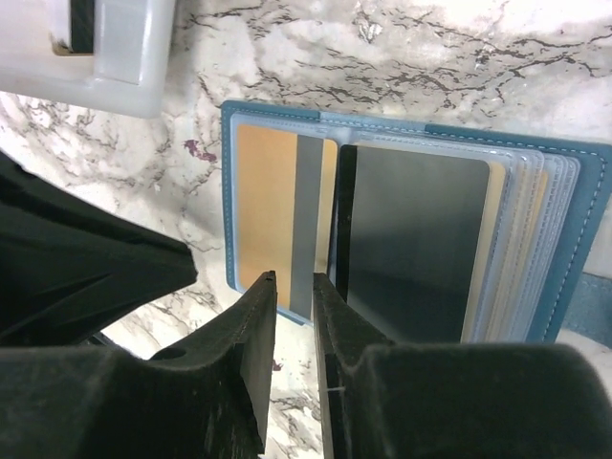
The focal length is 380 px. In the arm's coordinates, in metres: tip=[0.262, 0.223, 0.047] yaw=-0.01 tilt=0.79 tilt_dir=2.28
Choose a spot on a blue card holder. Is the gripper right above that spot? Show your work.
Blue card holder: at (594, 185)
Where the gripper would land: (321, 264)
Error right in the image ≈ 0.091 m
Error up in the image ≈ 0.041 m
Image right, in the arm's axes = (cos(yaw), sin(yaw)) = (cos(-0.01), sin(-0.01)) = (1.000, -0.010)
Image up, in the arm's axes = (-sin(yaw), cos(yaw)) = (0.010, 1.000)
Move = error right × image right + error up × image up = 0.091 × (1.000, -0.010) + 0.041 × (0.010, 1.000) = (0.091, 0.040) m
New position = tip + move = (0.262, 0.223) + (0.091, 0.040) = (0.353, 0.263) m
Distance to move = √(0.091² + 0.040²) = 0.099 m
Lined up (within 0.02 m)? 0.099 ≥ 0.02, so no
